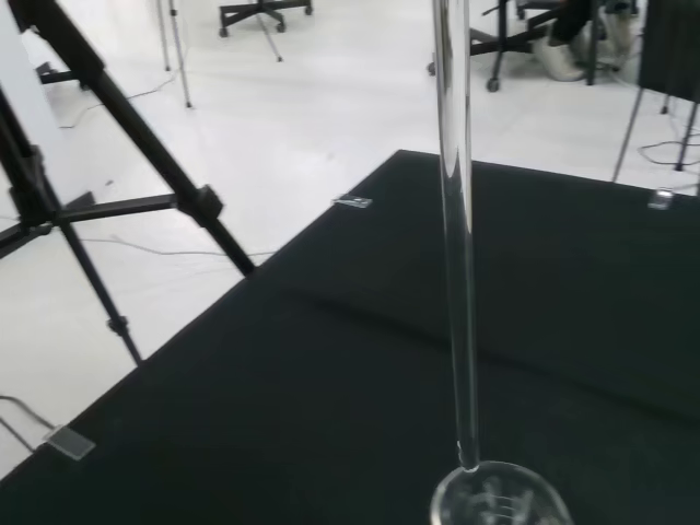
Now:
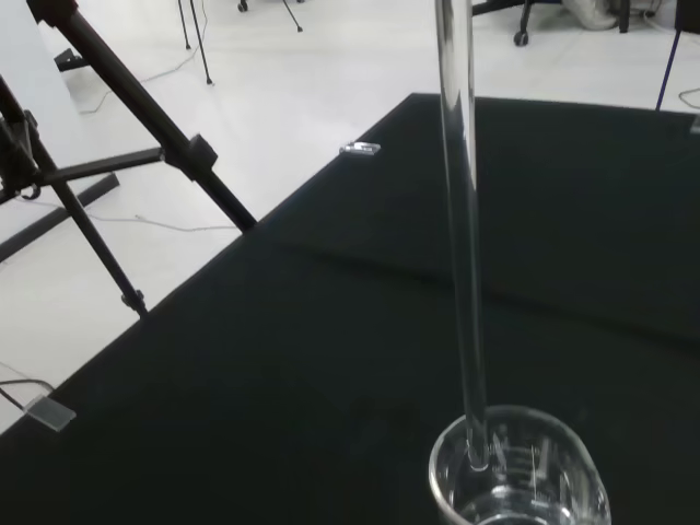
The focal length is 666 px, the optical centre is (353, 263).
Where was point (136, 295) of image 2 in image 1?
[121, 321]
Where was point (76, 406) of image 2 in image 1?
[93, 438]
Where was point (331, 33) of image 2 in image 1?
[311, 65]
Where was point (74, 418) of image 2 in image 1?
[93, 449]
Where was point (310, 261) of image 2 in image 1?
[309, 309]
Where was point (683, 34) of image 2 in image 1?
[646, 91]
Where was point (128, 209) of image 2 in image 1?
[104, 228]
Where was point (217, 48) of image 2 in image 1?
[197, 72]
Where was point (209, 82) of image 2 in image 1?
[189, 106]
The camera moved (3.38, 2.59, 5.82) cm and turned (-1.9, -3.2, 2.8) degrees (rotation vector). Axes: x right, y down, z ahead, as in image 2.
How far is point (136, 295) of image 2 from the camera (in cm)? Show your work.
In image 1: (121, 321)
Lens distortion: small
Corrected for the turn = (121, 321) rotated by (1.9, 3.2, -2.8) degrees = (165, 308)
Shift in x = 165 - 136 = 29 px
Pixels from centre = 165 - 353 = -188 px
Depth = (focal length × move right - pixels from centre × move ahead) / shift = (666 × 3.38 - (-188) × 5.82) / 29 = (2251.08 - (-1094.16)) / 29 = 3345.24 / 29 = 115.4 cm
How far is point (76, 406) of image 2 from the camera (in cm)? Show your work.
In image 1: (93, 438)
Lens distortion: small
Corrected for the turn = (93, 438) rotated by (1.9, 3.2, -2.8) degrees = (145, 423)
Shift in x = 145 - 76 = 69 px
Pixels from centre = 145 - 353 = -208 px
Depth = (focal length × move right - pixels from centre × move ahead) / shift = (666 × 3.38 - (-208) × 5.82) / 69 = (2251.08 - (-1210.56)) / 69 = 3461.64 / 69 = 50.2 cm
